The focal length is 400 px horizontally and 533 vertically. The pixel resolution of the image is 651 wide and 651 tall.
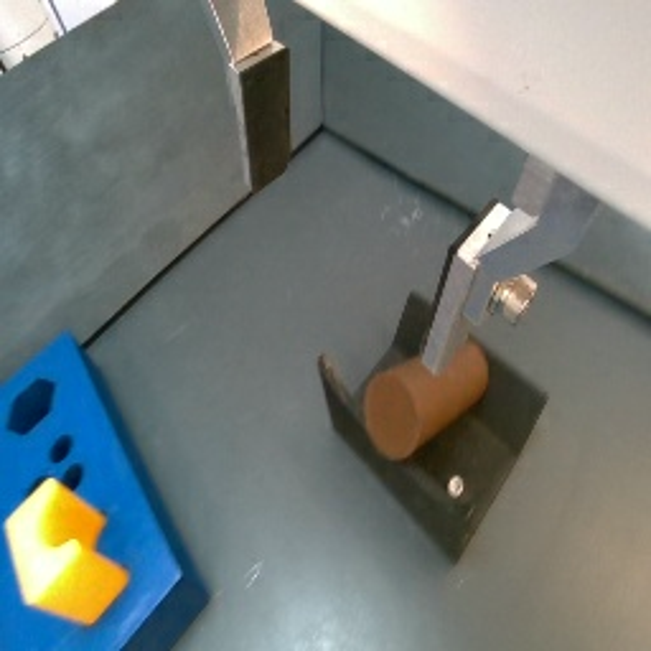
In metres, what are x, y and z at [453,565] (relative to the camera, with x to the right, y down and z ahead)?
(0.092, 0.121, 0.269)

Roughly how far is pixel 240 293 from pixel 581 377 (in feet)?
1.042

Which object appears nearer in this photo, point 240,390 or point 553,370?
point 553,370

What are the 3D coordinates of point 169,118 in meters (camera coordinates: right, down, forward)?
(-0.171, -0.181, 0.455)

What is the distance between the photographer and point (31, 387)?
1.147 ft

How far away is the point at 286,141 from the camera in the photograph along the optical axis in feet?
0.444

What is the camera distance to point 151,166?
44.8cm

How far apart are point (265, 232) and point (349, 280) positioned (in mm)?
119

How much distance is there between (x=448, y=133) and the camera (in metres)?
0.423

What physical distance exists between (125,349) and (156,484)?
132 millimetres

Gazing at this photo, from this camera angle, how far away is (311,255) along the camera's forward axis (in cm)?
43.3

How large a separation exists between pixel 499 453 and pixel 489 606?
0.258 ft

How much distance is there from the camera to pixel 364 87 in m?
0.490

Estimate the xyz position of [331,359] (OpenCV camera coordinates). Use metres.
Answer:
(0.013, 0.022, 0.365)

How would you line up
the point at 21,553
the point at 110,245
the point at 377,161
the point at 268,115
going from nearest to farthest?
the point at 268,115 < the point at 21,553 < the point at 110,245 < the point at 377,161

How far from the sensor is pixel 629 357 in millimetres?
316

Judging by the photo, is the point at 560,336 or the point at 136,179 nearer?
the point at 560,336

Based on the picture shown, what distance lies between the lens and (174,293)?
1.453 ft

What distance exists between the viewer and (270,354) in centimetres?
38.0

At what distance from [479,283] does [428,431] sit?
145mm

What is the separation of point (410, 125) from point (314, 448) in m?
0.297

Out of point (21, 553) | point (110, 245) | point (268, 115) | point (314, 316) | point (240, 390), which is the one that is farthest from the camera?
point (110, 245)
